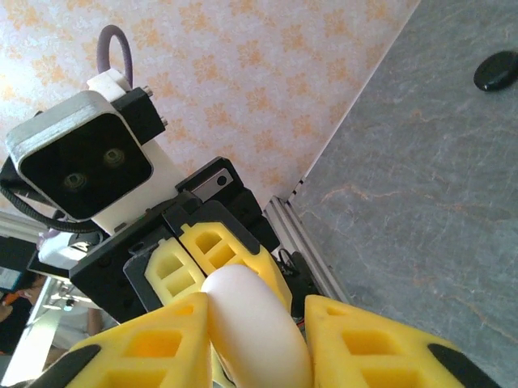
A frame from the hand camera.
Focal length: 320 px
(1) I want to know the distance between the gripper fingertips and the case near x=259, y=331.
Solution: 0.6 inches from the fingertips.
